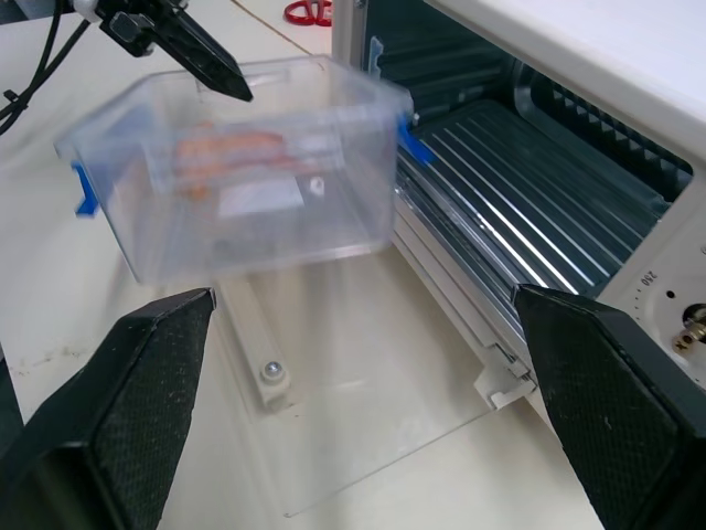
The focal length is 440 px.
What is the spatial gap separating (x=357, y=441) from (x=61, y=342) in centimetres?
20.2

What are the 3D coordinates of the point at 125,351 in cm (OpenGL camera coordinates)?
(-3.4, -1.3, -6.6)

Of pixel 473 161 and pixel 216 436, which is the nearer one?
pixel 216 436

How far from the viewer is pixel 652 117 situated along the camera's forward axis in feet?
0.477

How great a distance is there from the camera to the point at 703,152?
13.4cm

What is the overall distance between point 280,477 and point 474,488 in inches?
4.01

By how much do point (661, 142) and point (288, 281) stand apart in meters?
0.231

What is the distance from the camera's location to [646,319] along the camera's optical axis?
0.533ft

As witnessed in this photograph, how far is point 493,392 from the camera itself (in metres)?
0.224

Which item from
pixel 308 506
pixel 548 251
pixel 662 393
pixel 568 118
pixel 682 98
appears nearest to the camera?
pixel 662 393

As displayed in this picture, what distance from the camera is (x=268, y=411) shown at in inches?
9.96

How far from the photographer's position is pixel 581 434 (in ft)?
0.247

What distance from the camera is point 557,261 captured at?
0.276 metres

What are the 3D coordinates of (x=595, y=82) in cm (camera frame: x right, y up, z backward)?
(9.3, 6.8, -16.1)

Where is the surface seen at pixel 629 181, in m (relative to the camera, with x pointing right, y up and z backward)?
(0.202, 0.059, -0.309)

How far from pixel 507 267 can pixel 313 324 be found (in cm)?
13.1

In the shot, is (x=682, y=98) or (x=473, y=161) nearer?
(x=682, y=98)

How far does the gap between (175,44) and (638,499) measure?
332 millimetres

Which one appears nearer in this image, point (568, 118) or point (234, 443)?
point (234, 443)

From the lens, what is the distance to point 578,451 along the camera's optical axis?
0.251 ft

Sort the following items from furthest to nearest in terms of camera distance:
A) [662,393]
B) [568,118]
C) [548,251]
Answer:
[568,118] → [548,251] → [662,393]

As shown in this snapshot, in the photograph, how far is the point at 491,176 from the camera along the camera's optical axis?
327 mm

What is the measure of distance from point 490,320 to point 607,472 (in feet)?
0.603
